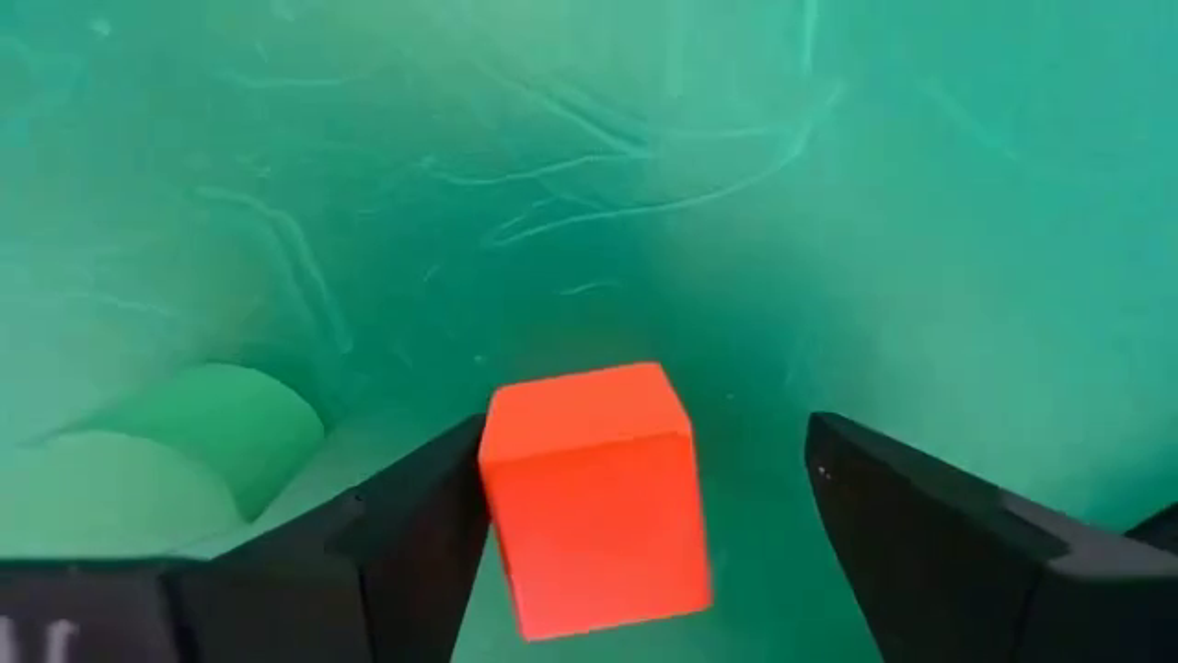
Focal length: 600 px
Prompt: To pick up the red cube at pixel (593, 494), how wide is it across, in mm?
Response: 30 mm

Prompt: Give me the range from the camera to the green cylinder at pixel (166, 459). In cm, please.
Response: 7.5 cm

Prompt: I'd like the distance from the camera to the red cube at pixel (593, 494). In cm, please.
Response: 8.4 cm

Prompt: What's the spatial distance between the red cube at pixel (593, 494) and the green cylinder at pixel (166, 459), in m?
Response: 0.056 m

